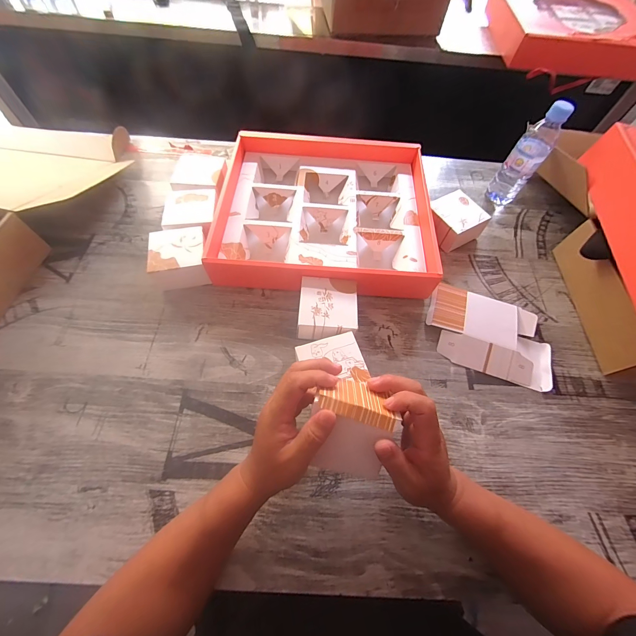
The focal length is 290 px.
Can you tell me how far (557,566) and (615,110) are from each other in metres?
1.228

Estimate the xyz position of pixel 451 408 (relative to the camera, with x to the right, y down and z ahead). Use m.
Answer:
(0.196, 0.133, 0.429)

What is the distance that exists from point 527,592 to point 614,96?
127.2 cm

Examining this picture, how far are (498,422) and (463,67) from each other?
972 mm

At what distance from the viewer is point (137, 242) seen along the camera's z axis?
1.785 ft

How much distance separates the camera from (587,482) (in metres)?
0.392

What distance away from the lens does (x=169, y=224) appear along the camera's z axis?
50.2 cm

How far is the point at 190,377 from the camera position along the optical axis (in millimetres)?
429

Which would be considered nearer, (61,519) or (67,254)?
(61,519)

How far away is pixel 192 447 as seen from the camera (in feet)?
1.275

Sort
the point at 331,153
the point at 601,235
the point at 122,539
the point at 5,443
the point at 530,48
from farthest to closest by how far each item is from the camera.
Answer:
1. the point at 530,48
2. the point at 331,153
3. the point at 601,235
4. the point at 5,443
5. the point at 122,539

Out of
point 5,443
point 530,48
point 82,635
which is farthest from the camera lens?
point 530,48

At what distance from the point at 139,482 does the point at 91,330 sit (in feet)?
0.795

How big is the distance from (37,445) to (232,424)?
25.1cm

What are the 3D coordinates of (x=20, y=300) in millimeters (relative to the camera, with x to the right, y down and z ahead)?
(-479, -28, 471)

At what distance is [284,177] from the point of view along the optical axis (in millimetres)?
627

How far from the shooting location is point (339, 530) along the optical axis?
35.4cm

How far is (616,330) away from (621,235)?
13.7 cm

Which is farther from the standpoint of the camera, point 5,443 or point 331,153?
point 331,153

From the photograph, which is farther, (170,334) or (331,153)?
(331,153)

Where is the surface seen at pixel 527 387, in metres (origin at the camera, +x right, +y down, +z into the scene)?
(0.320, 0.107, 0.447)

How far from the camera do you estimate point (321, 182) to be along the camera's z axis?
0.610 m

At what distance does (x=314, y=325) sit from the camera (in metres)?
0.422
